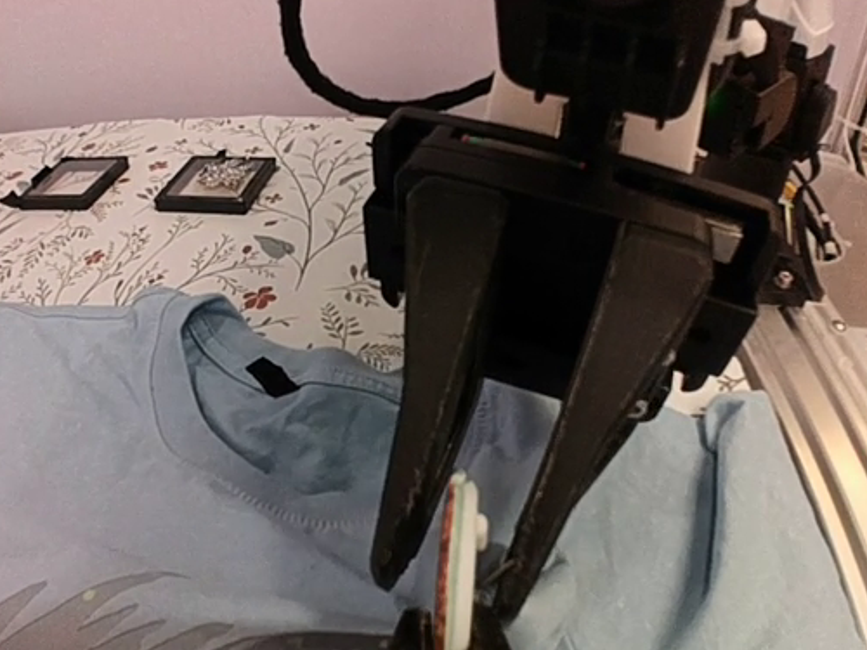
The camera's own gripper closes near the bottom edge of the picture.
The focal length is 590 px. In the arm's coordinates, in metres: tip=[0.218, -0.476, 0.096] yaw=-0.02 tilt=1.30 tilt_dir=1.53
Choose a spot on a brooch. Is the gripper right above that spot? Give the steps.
Brooch: pixel (458, 572)
Where the gripper would land: (446, 629)
Offset right in the picture ≈ 0.001 m
Offset up in the picture ≈ 0.004 m
Picture right, in the arm's axes = (cos(yaw), sin(yaw)) = (cos(-0.02), sin(-0.02)) = (1.000, -0.020)
Picture up, in the arm's axes = (-sin(yaw), cos(yaw)) = (0.020, 1.000)
Move = offset right × picture right + offset up × picture up = 0.001 × (1.000, -0.020) + 0.004 × (0.020, 1.000) = (0.001, 0.004) m
Goal = tip + move = (0.218, -0.476) + (0.001, 0.004) = (0.219, -0.472) m
Distance to move = √(0.001² + 0.004²) = 0.004 m
Lined up (within 0.02 m)? 0.004 < 0.02, so yes
